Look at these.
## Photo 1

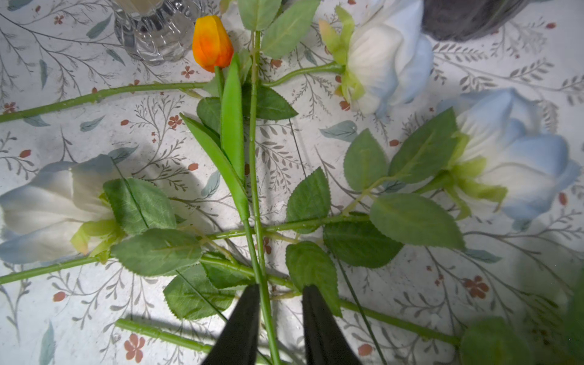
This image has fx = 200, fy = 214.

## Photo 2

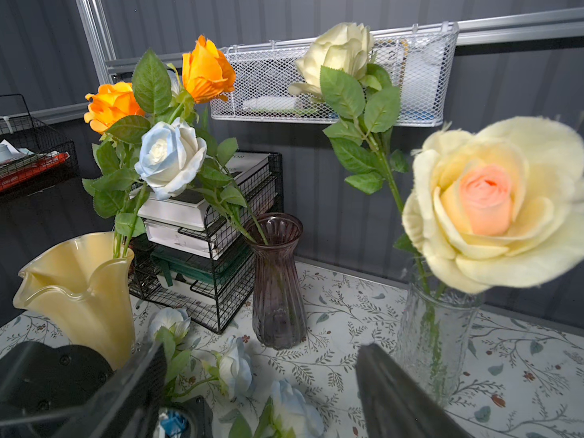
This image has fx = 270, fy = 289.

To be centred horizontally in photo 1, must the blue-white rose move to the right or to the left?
left
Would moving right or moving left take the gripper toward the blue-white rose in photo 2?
left
